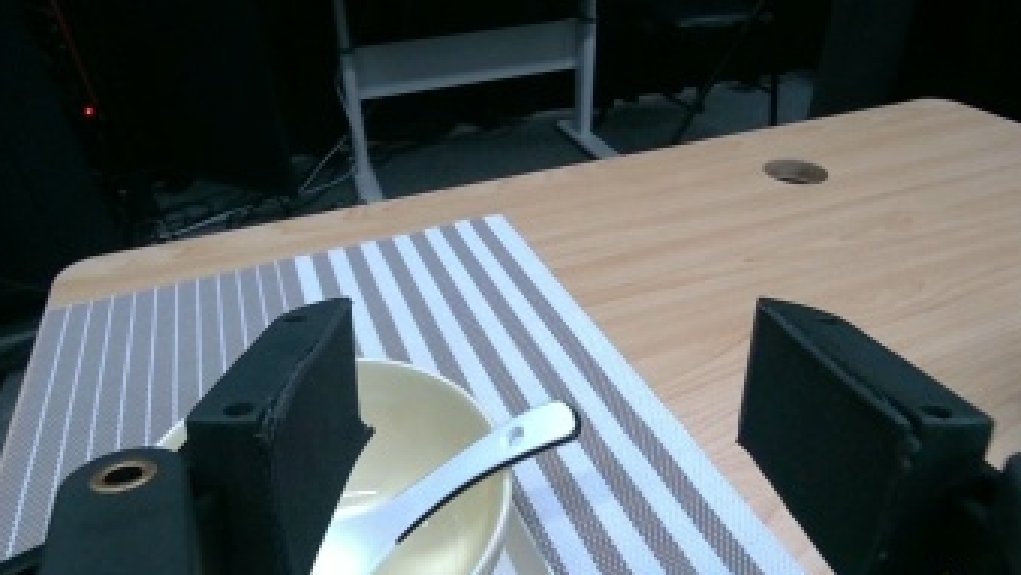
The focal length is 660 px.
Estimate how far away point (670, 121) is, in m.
2.31
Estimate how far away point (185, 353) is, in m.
0.37
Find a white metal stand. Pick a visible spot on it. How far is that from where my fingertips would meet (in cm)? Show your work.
Where the fingertips would meet: pixel (558, 349), depth ≈ 11.2 cm
White metal stand: pixel (465, 58), depth ≈ 196.2 cm
Forward = object depth - fingertip depth = 196.2 - 11.2 = 185.0 cm
Right of the fingertips ≈ -11.4 cm
Down from the fingertips ≈ -84.2 cm
Straight-line distance = √(forward² + right² + down²) = √(185.0² + (-11.4)² + (-84.2)²) = 203.6 cm
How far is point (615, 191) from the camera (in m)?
0.51
